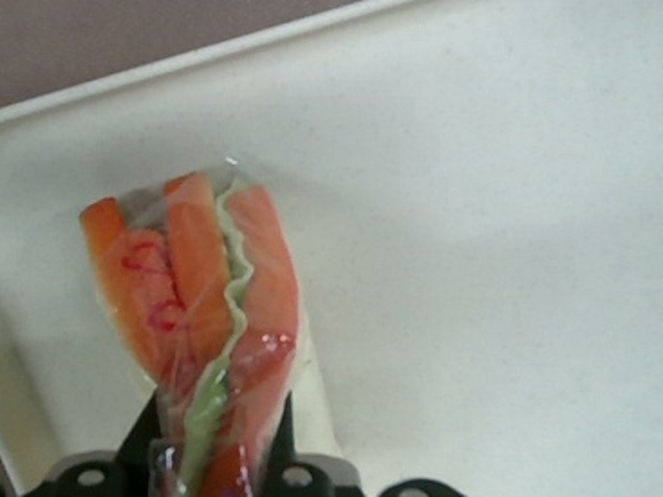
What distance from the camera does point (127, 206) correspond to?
0.614 ft

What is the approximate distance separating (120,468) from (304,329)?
0.161ft

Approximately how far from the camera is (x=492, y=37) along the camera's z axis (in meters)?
0.184

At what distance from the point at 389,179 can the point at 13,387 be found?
0.122m

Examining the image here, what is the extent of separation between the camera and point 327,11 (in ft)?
0.582

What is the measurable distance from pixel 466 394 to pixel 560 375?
0.028 meters

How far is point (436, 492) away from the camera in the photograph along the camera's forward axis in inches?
4.55

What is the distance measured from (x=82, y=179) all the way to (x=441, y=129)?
98mm

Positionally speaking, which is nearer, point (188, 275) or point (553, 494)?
point (188, 275)

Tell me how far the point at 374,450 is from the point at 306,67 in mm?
115

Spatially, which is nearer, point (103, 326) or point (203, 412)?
point (203, 412)

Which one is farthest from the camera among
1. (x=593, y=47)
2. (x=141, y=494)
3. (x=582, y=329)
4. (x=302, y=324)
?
(x=582, y=329)

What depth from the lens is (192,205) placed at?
0.173 m

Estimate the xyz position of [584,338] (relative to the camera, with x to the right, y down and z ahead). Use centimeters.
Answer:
(7.3, 2.6, 21.2)

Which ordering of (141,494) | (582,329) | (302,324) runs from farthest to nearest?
1. (582,329)
2. (302,324)
3. (141,494)

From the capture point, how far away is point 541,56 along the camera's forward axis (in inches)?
7.33

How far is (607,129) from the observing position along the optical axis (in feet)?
0.636

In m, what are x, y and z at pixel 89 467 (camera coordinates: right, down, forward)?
(-0.042, 0.038, 0.121)

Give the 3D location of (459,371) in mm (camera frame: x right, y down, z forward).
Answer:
(37, 35, 211)

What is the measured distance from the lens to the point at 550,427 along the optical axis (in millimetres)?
219

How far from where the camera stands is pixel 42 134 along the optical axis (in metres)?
0.180

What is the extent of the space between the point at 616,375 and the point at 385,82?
11.1cm

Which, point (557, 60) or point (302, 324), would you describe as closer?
point (302, 324)
